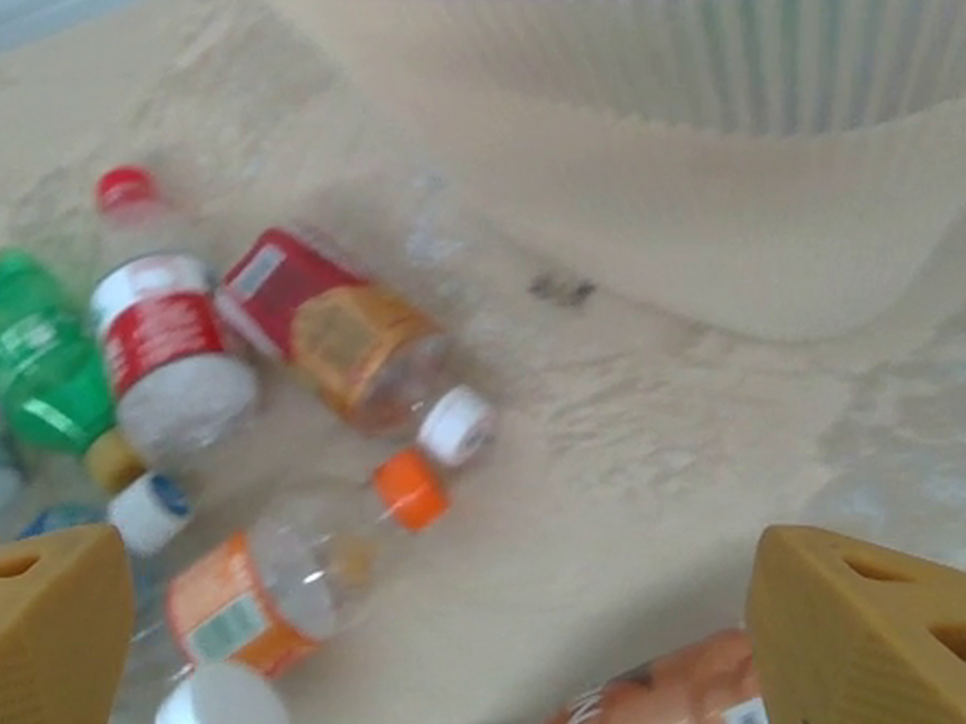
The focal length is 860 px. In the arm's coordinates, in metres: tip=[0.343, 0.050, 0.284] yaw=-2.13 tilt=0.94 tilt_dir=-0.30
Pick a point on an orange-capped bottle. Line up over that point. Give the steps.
Orange-capped bottle: pixel (288, 563)
Going straight down, the gripper lands at: (684, 627)
Offset right in the image ≈ -0.146 m
Offset up in the image ≈ 0.023 m
Image right, in the arm's axes = (cos(yaw), sin(yaw)) = (cos(-2.13), sin(-2.13)) = (-0.531, -0.848)
Image up, in the arm's axes = (-sin(yaw), cos(yaw)) = (0.848, -0.531)
Move = offset right · image right + offset up · image up = -0.146 · (-0.531, -0.848) + 0.023 · (0.848, -0.531) = (0.097, 0.112) m
Goal = tip + move = (0.343, 0.050) + (0.097, 0.112) = (0.440, 0.162) m
Distance to move = √(0.097² + 0.112²) = 0.148 m
Lined up before the move (within 0.02 m)? 0.148 ≥ 0.02, so no
